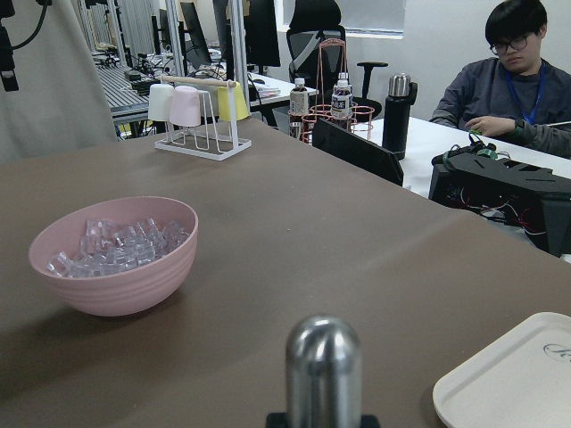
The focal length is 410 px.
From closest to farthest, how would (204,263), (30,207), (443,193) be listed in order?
(204,263), (30,207), (443,193)

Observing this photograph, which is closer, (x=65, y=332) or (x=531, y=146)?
(x=65, y=332)

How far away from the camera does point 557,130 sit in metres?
1.520

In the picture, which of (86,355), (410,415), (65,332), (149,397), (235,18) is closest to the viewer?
(410,415)

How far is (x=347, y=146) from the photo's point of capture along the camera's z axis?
101.5cm

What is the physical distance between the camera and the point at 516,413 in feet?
1.238

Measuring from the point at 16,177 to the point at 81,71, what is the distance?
0.745 meters

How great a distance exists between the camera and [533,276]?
55.8 cm

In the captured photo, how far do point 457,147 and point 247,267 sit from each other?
68.0cm

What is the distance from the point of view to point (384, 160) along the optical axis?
894mm

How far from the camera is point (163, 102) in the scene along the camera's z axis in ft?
3.320

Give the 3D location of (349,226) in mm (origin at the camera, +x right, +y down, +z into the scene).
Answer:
(106, 23, 697)

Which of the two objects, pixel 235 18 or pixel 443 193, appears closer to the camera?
pixel 443 193

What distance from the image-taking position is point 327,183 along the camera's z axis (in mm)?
858

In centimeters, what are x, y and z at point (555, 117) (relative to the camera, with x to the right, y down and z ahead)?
(103.9, -36.9, 158.9)

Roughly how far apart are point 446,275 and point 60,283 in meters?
0.478

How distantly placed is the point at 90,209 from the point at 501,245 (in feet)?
1.993

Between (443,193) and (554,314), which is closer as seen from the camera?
(554,314)

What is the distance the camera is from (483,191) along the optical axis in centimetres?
85.7

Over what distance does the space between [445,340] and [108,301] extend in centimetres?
37.7

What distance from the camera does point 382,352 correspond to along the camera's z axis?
45.0 cm

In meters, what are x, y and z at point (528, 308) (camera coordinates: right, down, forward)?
(0.295, 0.118, 0.502)

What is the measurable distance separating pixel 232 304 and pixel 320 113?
3.041 ft
